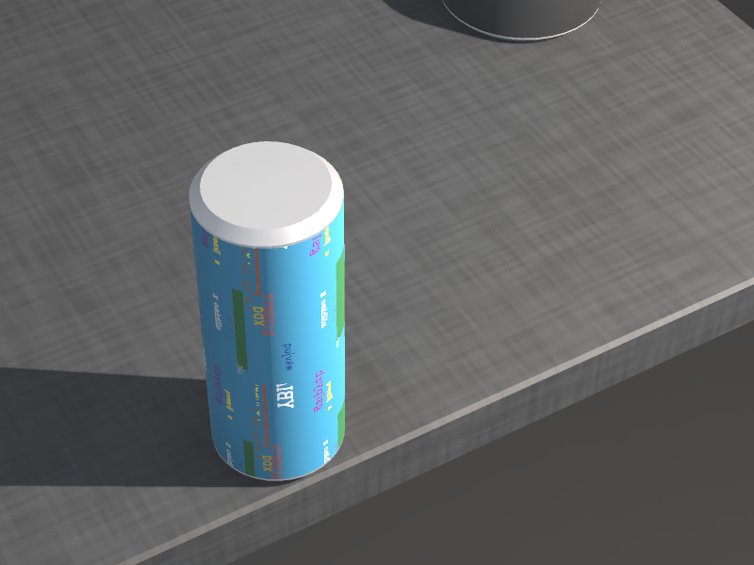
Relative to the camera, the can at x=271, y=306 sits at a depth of 56.3 centimetres.
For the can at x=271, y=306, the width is 5.2 centimetres.
